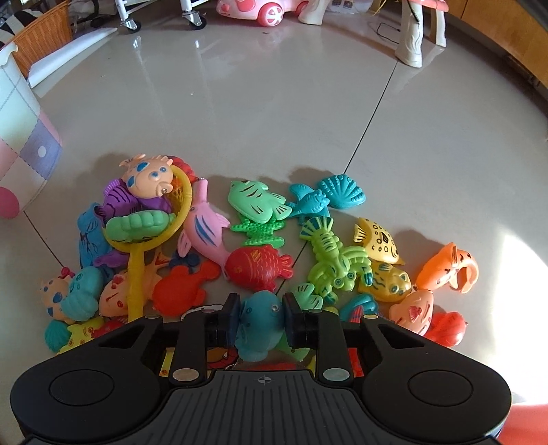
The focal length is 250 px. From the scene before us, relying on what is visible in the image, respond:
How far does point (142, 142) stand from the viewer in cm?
25.5

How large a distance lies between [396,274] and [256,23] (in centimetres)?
52.4

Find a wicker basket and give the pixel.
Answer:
[41,40]

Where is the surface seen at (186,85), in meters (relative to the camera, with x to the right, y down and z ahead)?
(-0.101, -0.211, 0.295)

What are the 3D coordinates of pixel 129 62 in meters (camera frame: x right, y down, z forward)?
(-0.247, -0.336, 0.350)

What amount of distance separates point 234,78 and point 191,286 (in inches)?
10.93

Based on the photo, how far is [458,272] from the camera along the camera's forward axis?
18.1 centimetres

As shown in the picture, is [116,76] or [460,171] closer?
[460,171]

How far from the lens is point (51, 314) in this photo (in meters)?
0.16

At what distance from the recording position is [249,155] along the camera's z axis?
0.784 ft

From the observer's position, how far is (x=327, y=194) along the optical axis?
20.6 centimetres

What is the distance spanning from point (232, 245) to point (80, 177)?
0.21 meters

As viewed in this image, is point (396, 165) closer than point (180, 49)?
Yes

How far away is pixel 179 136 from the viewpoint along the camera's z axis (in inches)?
9.99

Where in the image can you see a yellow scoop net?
(144, 239)

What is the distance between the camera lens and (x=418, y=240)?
0.20 m

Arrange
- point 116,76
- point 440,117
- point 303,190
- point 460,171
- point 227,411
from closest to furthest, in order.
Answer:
1. point 227,411
2. point 303,190
3. point 460,171
4. point 440,117
5. point 116,76

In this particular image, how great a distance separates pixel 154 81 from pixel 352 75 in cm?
29.3

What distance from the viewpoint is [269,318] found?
0.12 metres
